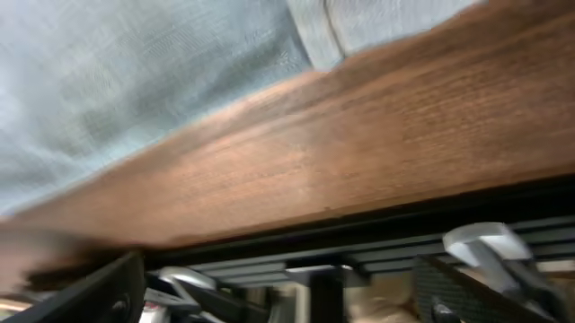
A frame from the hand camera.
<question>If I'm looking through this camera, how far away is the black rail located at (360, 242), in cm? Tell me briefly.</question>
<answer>I'd estimate 16.2 cm.</answer>
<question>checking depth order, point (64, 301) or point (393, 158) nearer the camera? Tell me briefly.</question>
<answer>It's point (64, 301).</answer>
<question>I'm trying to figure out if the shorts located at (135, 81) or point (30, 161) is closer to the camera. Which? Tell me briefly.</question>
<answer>That would be the shorts located at (135, 81).</answer>
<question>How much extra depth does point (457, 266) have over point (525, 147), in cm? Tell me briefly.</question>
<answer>Just about 3.9 cm.</answer>
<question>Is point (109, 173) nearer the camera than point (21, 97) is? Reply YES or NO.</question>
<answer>NO</answer>
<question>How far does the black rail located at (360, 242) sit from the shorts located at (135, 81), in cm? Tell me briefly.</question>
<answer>13.4 cm</answer>
